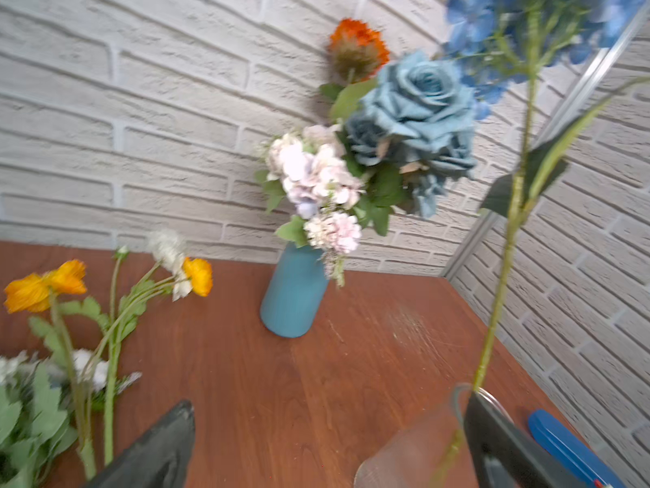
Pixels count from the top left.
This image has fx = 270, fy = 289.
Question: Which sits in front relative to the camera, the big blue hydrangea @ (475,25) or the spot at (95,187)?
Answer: Between the big blue hydrangea @ (475,25) and the spot at (95,187), the lens is nearest to the big blue hydrangea @ (475,25).

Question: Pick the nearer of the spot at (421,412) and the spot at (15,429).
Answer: Weighing the spot at (421,412) against the spot at (15,429) for camera distance, the nearer is the spot at (15,429).

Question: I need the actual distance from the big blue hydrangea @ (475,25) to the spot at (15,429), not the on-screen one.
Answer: The distance of the big blue hydrangea @ (475,25) from the spot at (15,429) is about 53.5 centimeters.

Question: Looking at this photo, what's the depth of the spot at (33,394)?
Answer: Measured from the camera, the spot at (33,394) is 26.1 centimeters away.

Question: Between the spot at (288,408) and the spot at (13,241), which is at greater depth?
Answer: Looking at the spot at (288,408) and the spot at (13,241), the one further back is the spot at (13,241).

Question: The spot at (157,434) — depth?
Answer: The estimated depth of the spot at (157,434) from the camera is 7.5 centimeters.

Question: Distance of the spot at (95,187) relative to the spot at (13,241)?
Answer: Between the spot at (13,241) and the spot at (95,187), the distance is 15.5 centimeters.

